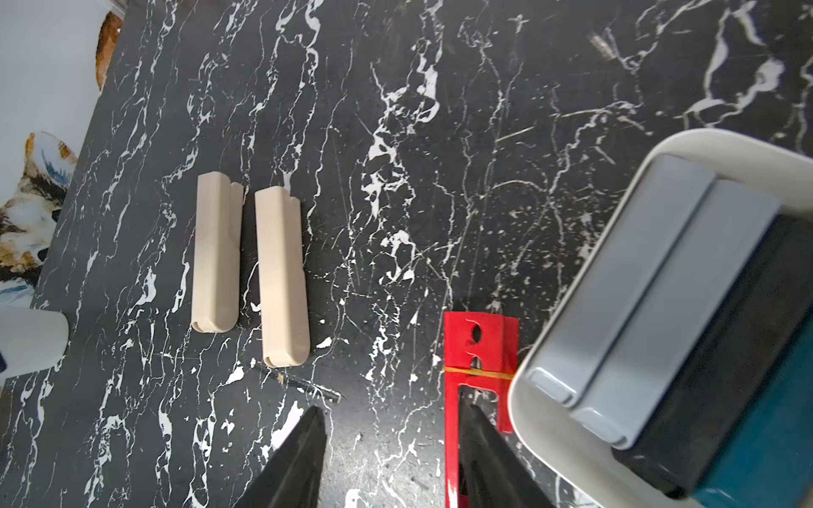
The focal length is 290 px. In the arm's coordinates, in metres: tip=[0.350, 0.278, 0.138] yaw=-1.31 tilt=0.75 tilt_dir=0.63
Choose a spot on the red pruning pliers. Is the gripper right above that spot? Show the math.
Red pruning pliers: pixel (477, 351)
Spot straight below the gripper: (447, 371)
Offset right in the picture: about 0.020 m
Offset up in the picture: about 0.013 m
Picture right, in the arm's axes = (cos(yaw), sin(yaw)) = (cos(-1.31), sin(-1.31)) = (0.258, -0.966)
Picture up, in the arm's axes = (-sin(yaw), cos(yaw)) = (0.966, 0.258)
Move = offset right * picture right + offset up * picture up = 0.020 * (0.258, -0.966) + 0.013 * (0.966, 0.258) = (0.018, -0.016) m
New position = tip + move = (0.350, 0.278) + (0.018, -0.016) = (0.368, 0.262) m
Length of the move = sqrt(0.018^2 + (-0.016)^2) = 0.024 m
Lined up (within 0.02 m)? 0.024 >= 0.02, so no
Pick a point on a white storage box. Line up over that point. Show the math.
White storage box: pixel (540, 418)
Spot straight below the gripper: (447, 371)
Offset right in the picture: about 0.054 m
Offset up in the picture: about -0.020 m
Picture right, in the arm's axes = (cos(yaw), sin(yaw)) = (cos(-1.31), sin(-1.31)) = (0.258, -0.966)
Picture up, in the arm's axes = (-sin(yaw), cos(yaw)) = (0.966, 0.258)
Move = offset right * picture right + offset up * picture up = 0.054 * (0.258, -0.966) + (-0.020) * (0.966, 0.258) = (-0.005, -0.057) m
New position = tip + move = (0.350, 0.278) + (-0.005, -0.057) = (0.345, 0.221) m
Length of the move = sqrt((-0.005)^2 + (-0.057)^2) = 0.057 m
Lined up to begin with (within 0.02 m)? 0.057 >= 0.02, so no
